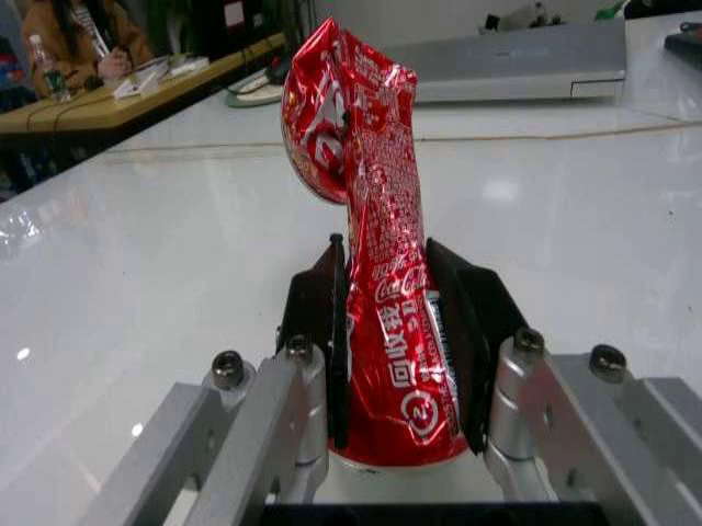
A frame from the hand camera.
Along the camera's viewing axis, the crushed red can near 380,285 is 11.7 cm out.
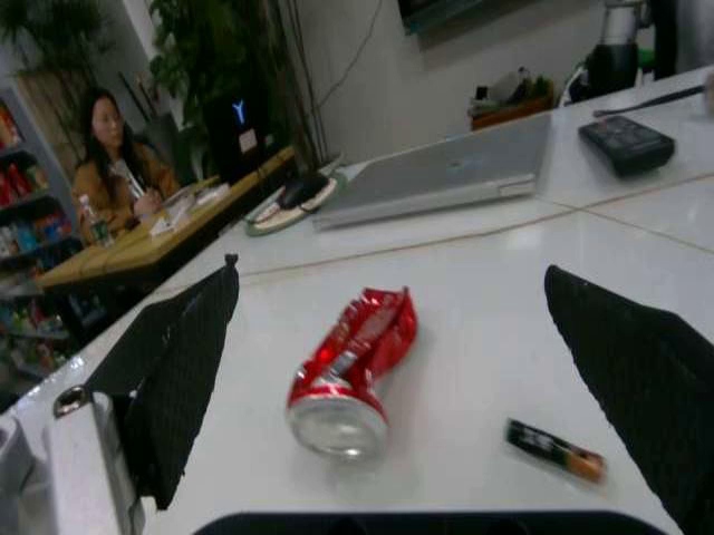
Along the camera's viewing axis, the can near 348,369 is 20.8 cm out.
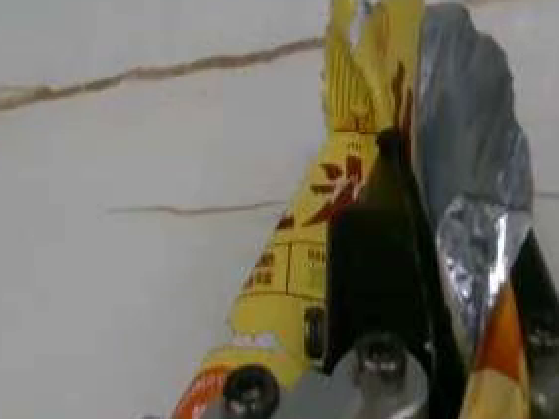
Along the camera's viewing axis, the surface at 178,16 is 22.4 cm out.
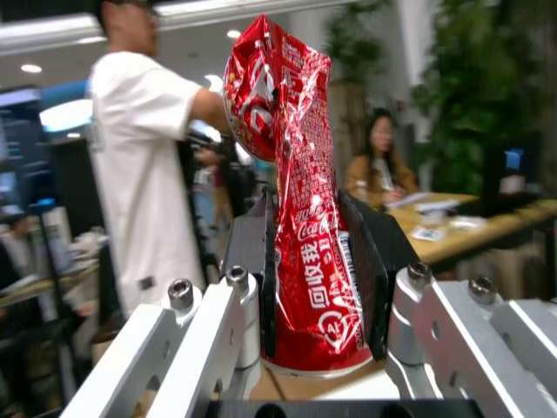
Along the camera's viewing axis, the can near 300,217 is 11.6 cm out.
